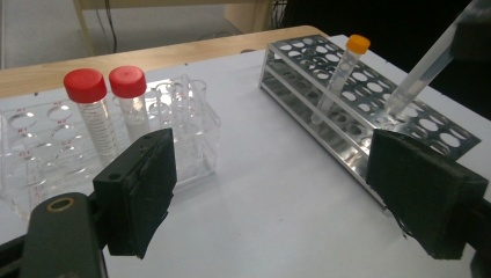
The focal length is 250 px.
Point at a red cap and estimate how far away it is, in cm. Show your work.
Location: (83, 83)
Opposite edges: (85, 68), (85, 102)
Size in the image = 102 − 68 = 34 px
Physical size ≈ 2.1 cm
Depth = focal length × physical size / size in the image = 250 × 2.1 / 34 = 15.4 cm
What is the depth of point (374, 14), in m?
1.065
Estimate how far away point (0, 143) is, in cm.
17.0
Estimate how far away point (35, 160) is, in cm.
16.8
